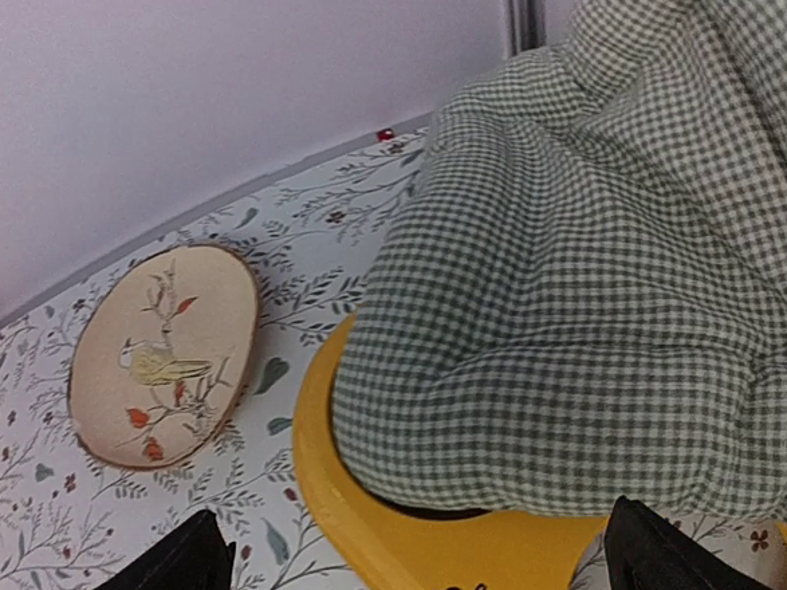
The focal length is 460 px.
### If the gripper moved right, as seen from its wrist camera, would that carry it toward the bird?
no

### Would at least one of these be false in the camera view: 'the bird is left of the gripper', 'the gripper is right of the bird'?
no

